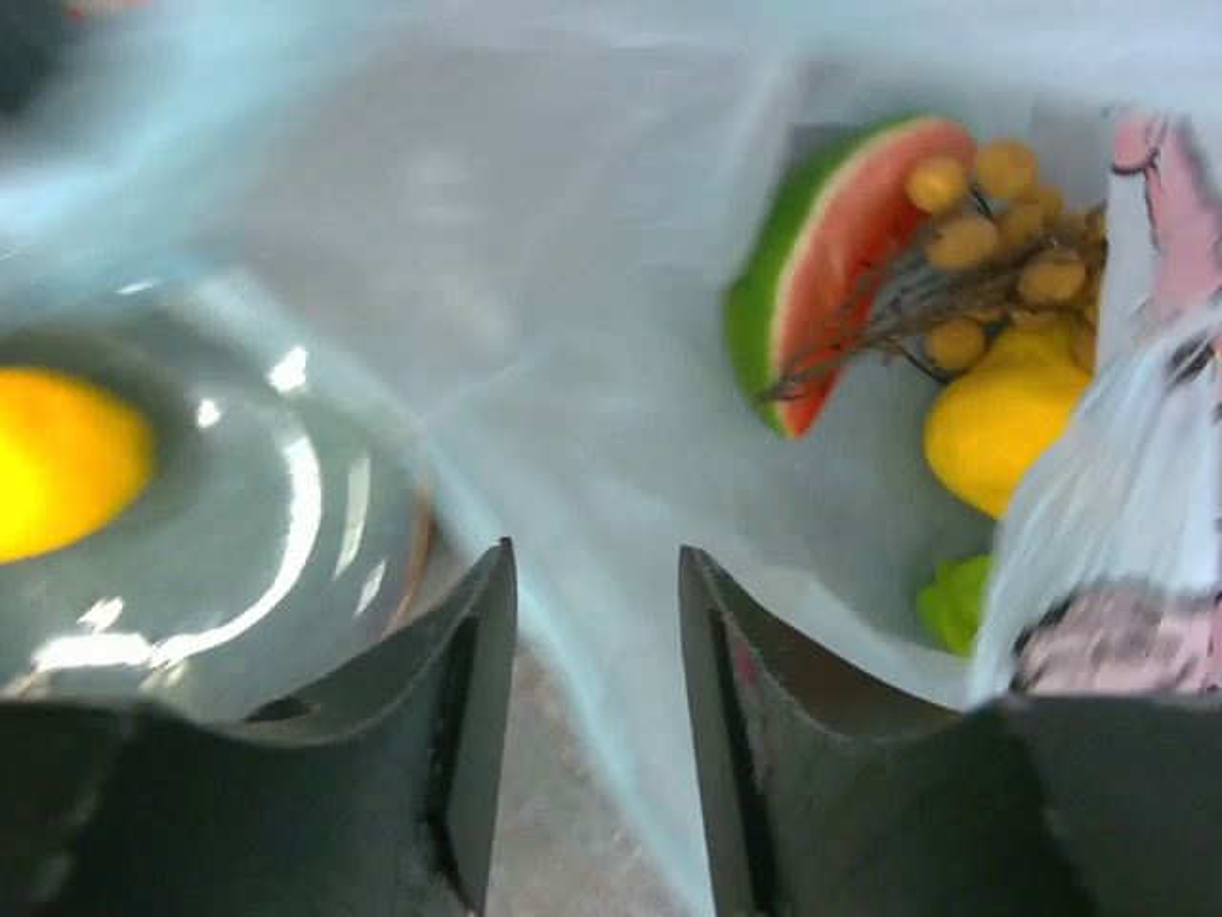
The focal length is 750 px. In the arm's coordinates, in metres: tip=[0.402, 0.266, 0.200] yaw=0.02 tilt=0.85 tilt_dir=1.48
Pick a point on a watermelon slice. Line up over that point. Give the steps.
Watermelon slice: at (842, 218)
Going straight down, the gripper lands at: (551, 499)
Offset right in the picture ≈ 0.119 m
Offset up in the picture ≈ 0.116 m
Picture right, in the arm's axes = (cos(yaw), sin(yaw)) = (cos(0.02), sin(0.02)) = (1.000, 0.020)
Picture up, in the arm's axes = (-sin(yaw), cos(yaw)) = (-0.020, 1.000)
Move = offset right × picture right + offset up × picture up = 0.119 × (1.000, 0.020) + 0.116 × (-0.020, 1.000) = (0.117, 0.118) m
New position = tip + move = (0.402, 0.266) + (0.117, 0.118) = (0.519, 0.384) m
Length of the move = √(0.117² + 0.118²) = 0.166 m
Lined up before moving (within 0.02 m)? 0.166 ≥ 0.02, so no
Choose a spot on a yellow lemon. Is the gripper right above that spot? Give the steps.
Yellow lemon: at (79, 459)
Going straight down, the gripper lands at: (551, 499)
Offset right in the picture ≈ -0.164 m
Offset up in the picture ≈ 0.020 m
Picture right, in the arm's axes = (cos(yaw), sin(yaw)) = (cos(0.02), sin(0.02)) = (1.000, 0.020)
Picture up, in the arm's axes = (-sin(yaw), cos(yaw)) = (-0.020, 1.000)
Move = offset right × picture right + offset up × picture up = -0.164 × (1.000, 0.020) + 0.020 × (-0.020, 1.000) = (-0.164, 0.017) m
New position = tip + move = (0.402, 0.266) + (-0.164, 0.017) = (0.238, 0.283) m
Length of the move = √((-0.164)² + 0.017²) = 0.165 m
Lined up (within 0.02 m)? 0.165 ≥ 0.02, so no
